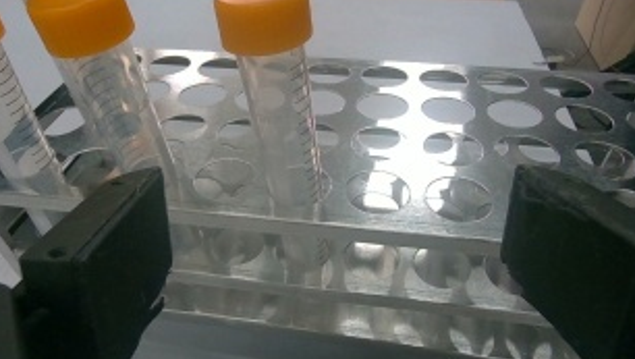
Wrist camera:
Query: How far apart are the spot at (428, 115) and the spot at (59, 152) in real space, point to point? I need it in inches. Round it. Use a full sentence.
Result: The distance separating the spot at (428, 115) and the spot at (59, 152) is roughly 5 inches.
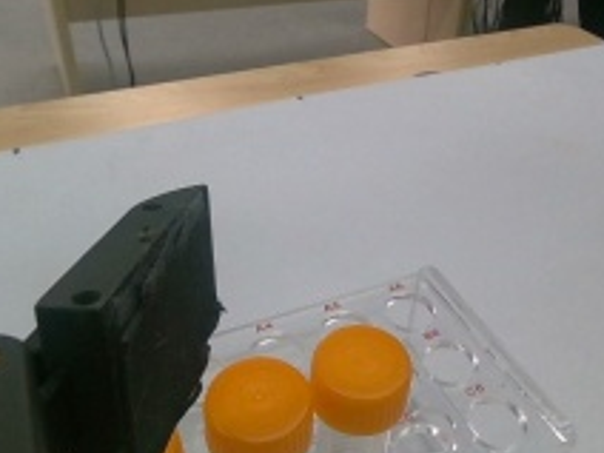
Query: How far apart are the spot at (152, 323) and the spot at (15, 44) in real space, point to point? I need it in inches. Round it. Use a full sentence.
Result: The distance separating the spot at (152, 323) and the spot at (15, 44) is roughly 98 inches.
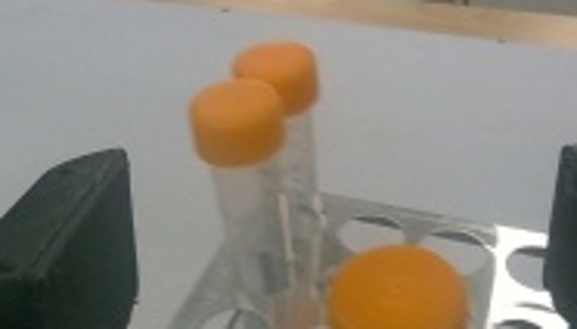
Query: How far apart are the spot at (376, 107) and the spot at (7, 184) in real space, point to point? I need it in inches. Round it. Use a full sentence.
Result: The distance separating the spot at (376, 107) and the spot at (7, 184) is roughly 8 inches.
